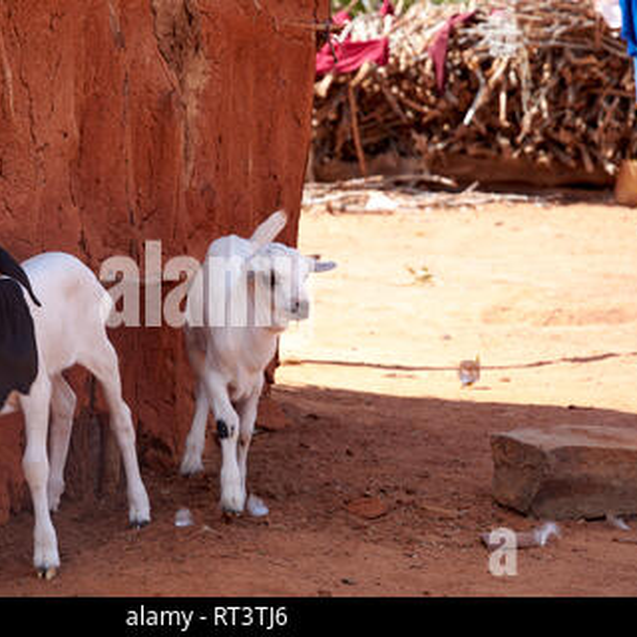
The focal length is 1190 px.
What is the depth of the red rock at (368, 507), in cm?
620.3
